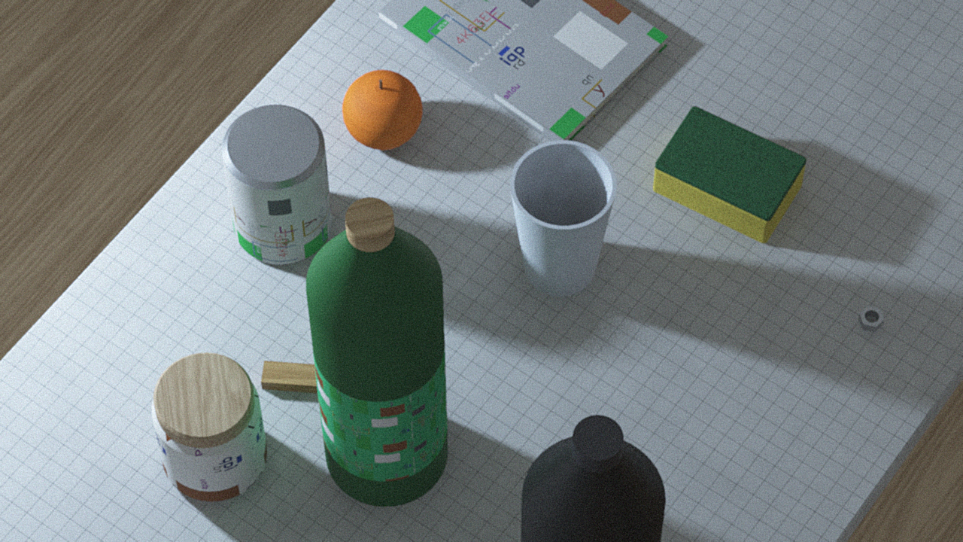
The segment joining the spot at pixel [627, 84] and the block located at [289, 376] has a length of 37 cm.
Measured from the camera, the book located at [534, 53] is 207 cm away.
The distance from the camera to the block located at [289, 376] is 192 cm.
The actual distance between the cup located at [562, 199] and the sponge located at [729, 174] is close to 13 cm.
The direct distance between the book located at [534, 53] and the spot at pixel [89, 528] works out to 51 cm.
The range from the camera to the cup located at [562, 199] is 196 cm.
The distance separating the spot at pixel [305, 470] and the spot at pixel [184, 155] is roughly 118 cm.
